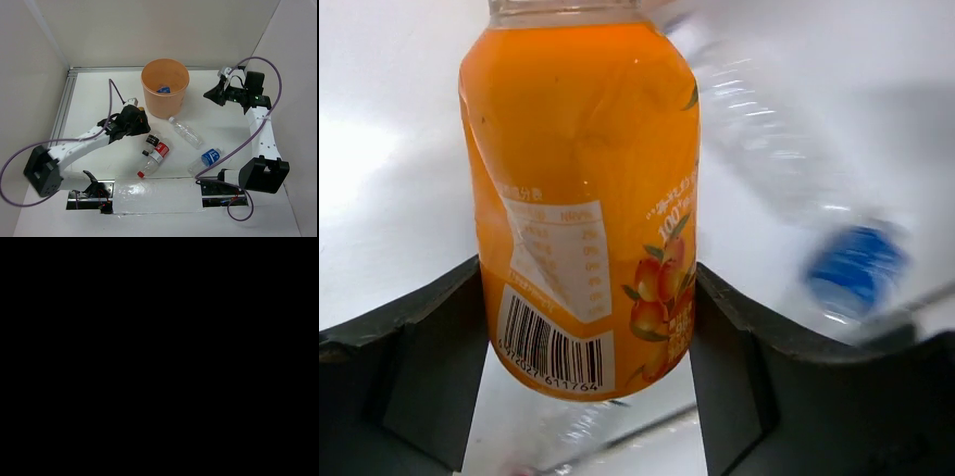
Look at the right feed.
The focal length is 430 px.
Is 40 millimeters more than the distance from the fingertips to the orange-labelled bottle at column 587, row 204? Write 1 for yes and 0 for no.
0
